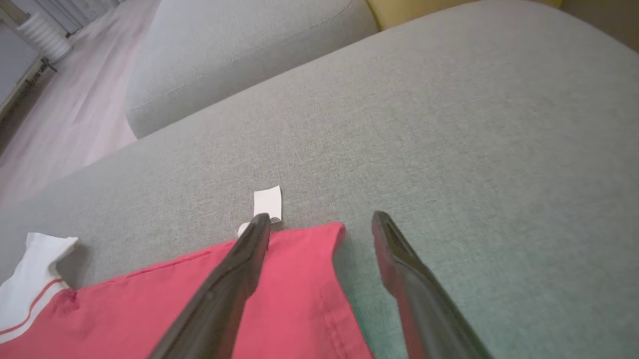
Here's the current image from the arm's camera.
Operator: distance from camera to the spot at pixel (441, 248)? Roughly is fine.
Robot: Around 16 cm.
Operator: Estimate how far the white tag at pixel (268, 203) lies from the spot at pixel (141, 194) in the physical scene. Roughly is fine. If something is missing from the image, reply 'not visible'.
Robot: Around 17 cm.
